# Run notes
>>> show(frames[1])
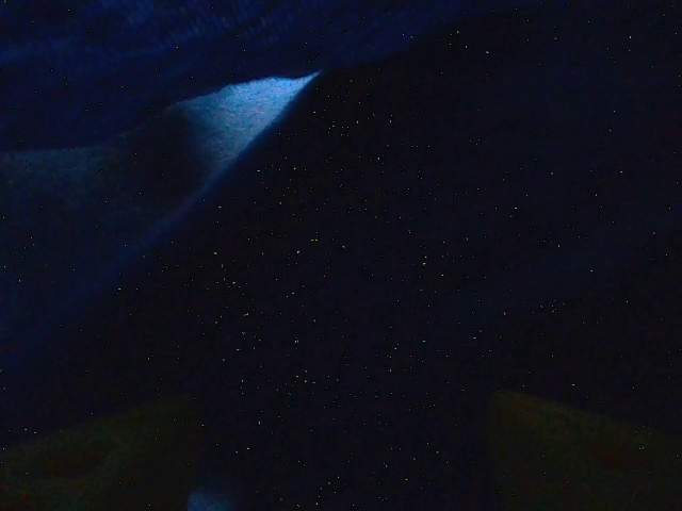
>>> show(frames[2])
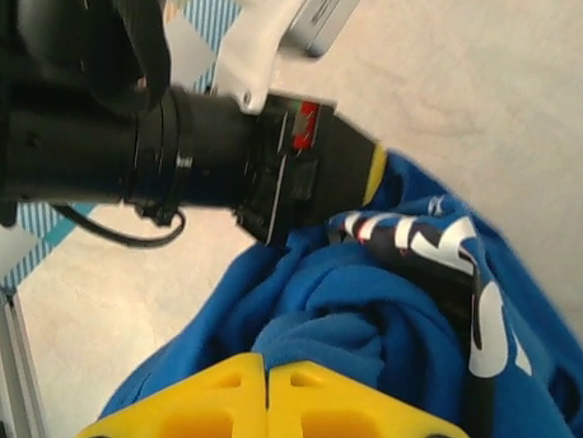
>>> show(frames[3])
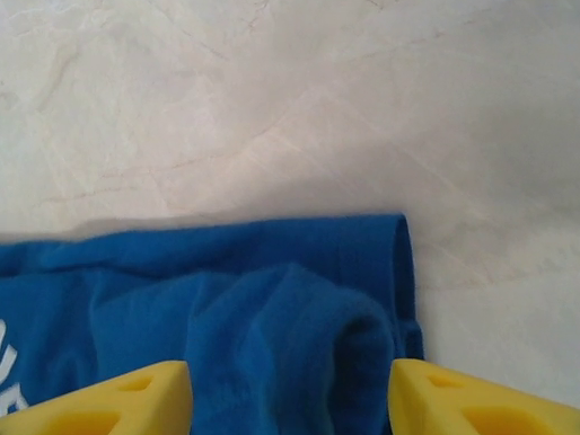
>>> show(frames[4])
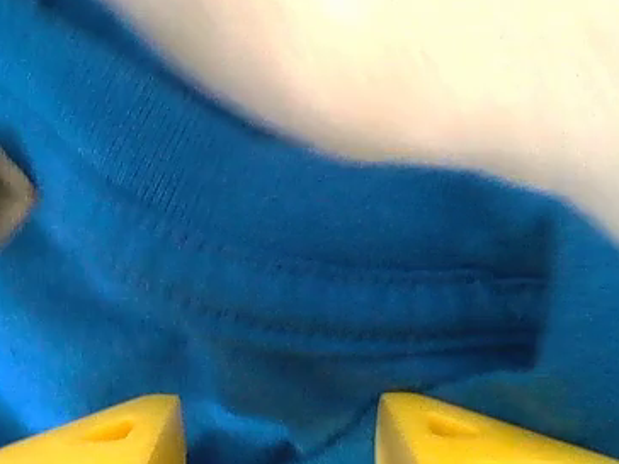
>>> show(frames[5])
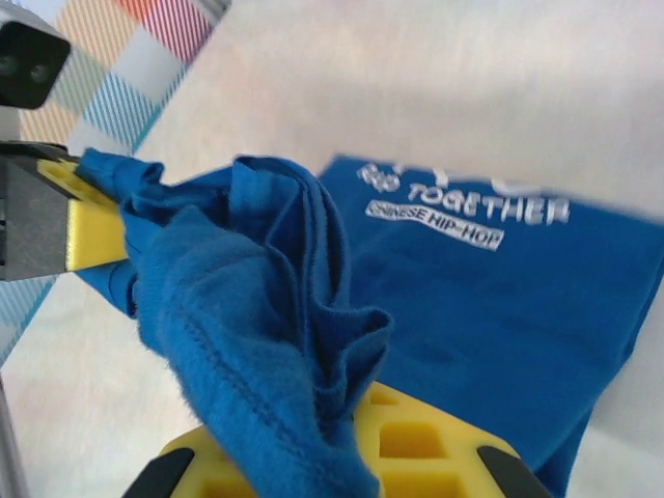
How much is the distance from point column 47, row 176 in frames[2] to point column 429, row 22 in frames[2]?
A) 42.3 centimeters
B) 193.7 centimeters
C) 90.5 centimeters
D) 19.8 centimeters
A)

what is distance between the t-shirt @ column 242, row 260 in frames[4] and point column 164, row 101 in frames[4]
2.5 centimeters

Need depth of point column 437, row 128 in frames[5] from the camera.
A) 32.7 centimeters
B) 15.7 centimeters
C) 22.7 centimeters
A)

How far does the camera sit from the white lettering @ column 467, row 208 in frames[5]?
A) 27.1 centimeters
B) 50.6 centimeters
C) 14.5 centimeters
A)

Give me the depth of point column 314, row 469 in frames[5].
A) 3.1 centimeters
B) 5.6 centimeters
B)

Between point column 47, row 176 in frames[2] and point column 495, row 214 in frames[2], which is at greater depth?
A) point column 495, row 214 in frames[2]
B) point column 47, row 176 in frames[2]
A)

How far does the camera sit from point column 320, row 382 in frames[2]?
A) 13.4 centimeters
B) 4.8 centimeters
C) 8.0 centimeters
C)

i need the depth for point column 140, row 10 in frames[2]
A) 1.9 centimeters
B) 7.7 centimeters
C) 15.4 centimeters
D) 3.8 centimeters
C)

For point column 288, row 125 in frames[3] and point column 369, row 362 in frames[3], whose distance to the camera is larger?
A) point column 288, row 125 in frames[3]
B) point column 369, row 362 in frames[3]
A)

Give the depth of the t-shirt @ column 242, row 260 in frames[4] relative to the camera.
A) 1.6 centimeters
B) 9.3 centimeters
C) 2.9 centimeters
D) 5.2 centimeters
B)

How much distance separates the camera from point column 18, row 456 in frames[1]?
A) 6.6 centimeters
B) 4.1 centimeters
A)

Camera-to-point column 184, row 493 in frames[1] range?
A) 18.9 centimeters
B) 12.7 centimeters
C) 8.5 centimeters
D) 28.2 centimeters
C)

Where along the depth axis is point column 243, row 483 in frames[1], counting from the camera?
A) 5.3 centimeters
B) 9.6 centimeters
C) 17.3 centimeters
B)

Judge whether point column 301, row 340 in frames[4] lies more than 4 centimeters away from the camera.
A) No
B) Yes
B)

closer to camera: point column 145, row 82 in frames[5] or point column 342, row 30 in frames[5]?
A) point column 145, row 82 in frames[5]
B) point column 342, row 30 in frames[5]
B)

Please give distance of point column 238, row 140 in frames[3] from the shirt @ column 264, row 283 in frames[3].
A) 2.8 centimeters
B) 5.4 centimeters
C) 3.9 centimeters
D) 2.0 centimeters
B)

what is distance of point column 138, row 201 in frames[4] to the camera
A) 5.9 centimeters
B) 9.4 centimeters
B)

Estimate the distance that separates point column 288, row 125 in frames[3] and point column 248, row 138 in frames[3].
1.7 centimeters

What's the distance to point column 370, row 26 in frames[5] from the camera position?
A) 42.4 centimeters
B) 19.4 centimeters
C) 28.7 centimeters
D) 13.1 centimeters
A)

